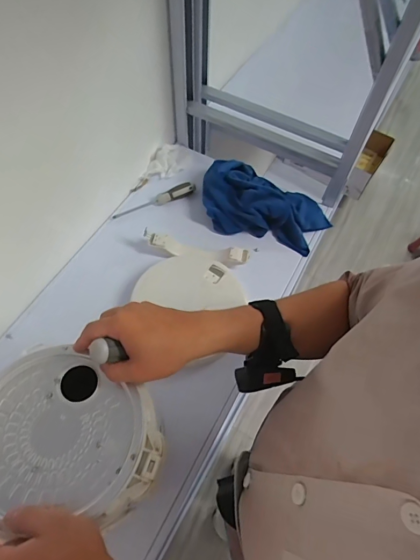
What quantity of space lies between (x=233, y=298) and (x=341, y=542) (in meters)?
0.491

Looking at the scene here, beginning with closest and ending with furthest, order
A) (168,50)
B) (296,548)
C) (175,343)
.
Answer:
(296,548) → (175,343) → (168,50)

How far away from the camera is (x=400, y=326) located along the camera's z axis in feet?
0.943

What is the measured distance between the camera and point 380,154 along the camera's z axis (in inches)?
82.20

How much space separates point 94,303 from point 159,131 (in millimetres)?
421

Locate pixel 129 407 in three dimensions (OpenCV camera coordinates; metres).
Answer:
(-0.090, 0.143, 0.418)

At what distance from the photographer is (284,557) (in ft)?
0.919

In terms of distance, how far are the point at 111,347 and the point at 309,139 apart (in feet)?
2.156

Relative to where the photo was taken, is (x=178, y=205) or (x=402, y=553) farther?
(x=178, y=205)

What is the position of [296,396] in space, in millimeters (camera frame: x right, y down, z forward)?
(91, 123, 388)

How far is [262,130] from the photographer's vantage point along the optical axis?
32.49 inches

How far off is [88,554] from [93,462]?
8.4 centimetres

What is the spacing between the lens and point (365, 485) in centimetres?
23.1

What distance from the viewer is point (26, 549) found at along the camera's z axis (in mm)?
318

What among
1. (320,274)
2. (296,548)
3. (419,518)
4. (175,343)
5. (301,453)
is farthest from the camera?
(320,274)

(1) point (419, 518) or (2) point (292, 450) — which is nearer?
(1) point (419, 518)

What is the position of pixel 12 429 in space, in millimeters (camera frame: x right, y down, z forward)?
(-215, 163, 406)

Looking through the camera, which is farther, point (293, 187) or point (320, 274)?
point (293, 187)

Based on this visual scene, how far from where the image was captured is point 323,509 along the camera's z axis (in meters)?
0.262

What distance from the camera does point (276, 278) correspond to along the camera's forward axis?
0.789 meters

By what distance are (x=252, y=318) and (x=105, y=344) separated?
0.540 feet

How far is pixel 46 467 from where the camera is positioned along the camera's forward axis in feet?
1.280

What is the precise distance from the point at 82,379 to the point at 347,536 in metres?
0.316
